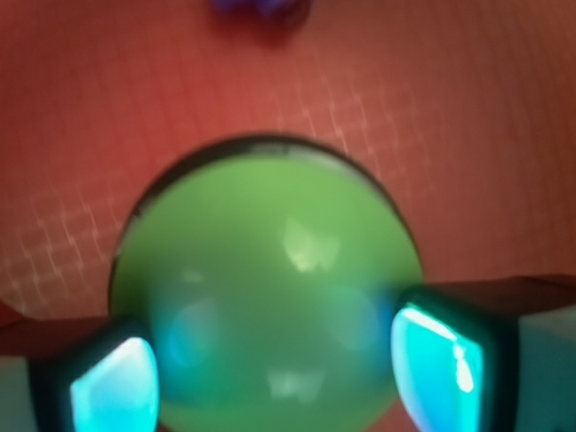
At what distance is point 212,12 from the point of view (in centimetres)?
9.0

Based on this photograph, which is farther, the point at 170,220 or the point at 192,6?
the point at 192,6

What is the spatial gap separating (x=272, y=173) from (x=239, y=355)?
0.126 ft

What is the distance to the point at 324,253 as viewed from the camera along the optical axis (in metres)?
0.063

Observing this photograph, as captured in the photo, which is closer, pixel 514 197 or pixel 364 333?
pixel 364 333

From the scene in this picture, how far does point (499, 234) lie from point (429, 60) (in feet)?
0.198

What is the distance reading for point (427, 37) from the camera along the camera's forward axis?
96 mm

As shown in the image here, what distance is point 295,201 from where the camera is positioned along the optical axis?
0.205 ft

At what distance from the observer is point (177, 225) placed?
2.43 inches

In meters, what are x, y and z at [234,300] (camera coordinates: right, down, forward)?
(-0.011, 0.017, 0.063)

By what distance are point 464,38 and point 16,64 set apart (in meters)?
0.142

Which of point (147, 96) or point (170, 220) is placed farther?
point (147, 96)

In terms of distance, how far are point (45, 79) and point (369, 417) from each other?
12.8cm

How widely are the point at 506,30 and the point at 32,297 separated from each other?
177 mm

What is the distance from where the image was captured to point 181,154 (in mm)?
91

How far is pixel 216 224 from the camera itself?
6.2cm

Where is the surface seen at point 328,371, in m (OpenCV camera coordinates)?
(0.009, 0.033, 0.066)

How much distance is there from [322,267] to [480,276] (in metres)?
0.069

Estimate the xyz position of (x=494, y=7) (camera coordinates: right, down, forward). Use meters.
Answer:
(0.069, -0.070, 0.098)

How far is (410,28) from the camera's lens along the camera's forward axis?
3.76 inches

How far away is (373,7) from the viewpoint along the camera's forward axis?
0.309ft
